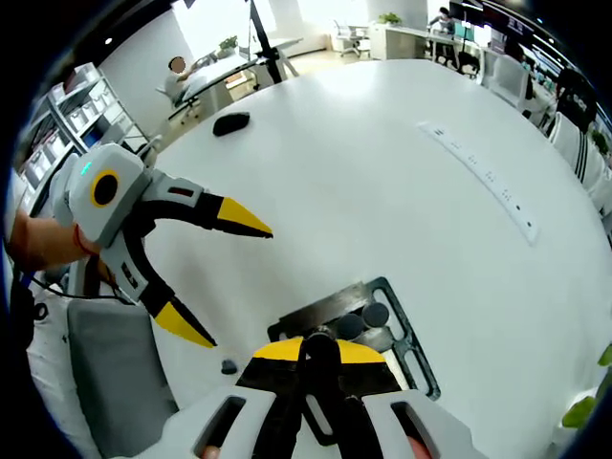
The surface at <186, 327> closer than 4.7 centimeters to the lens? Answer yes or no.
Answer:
No
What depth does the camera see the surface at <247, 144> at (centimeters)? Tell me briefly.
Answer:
34.4 centimeters.
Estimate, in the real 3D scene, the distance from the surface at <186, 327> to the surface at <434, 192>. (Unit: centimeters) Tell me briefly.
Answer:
Roughly 31.1 centimeters.
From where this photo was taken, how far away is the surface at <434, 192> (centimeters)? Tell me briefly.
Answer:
The camera is 23.8 centimeters from the surface at <434, 192>.
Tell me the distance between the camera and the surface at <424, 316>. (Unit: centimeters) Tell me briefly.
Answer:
Looks like 18.0 centimeters.
